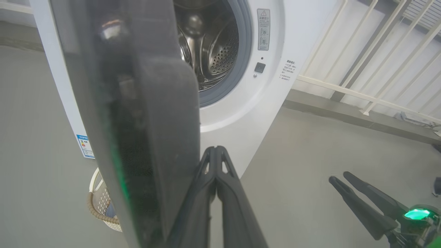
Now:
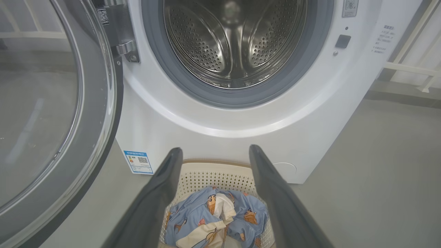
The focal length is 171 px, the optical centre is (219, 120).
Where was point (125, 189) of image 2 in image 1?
[74, 171]
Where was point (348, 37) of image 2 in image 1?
[264, 65]
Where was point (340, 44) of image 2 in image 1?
[258, 69]
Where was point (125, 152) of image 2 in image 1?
[78, 136]
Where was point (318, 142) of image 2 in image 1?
[246, 143]
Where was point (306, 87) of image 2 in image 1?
[235, 98]
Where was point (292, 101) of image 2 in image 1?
[224, 108]
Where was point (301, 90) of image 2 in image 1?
[231, 100]
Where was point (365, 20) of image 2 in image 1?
[274, 54]
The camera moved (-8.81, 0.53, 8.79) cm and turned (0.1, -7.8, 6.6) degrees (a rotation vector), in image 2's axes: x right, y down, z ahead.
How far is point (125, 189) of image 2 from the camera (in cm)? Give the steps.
Match in image 1: (74, 171)
Lens distortion: small
With the camera's turn undone = (74, 171) rotated by (-0.1, 7.8, -6.6) degrees = (116, 180)
Parallax in x = 116 - 125 = -9 px, too small to triangulate
Estimated depth ~ 51.7 cm
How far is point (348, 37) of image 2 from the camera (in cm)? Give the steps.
Match in image 1: (264, 65)
Lens distortion: too large to triangulate
Estimated depth ~ 29.1 cm
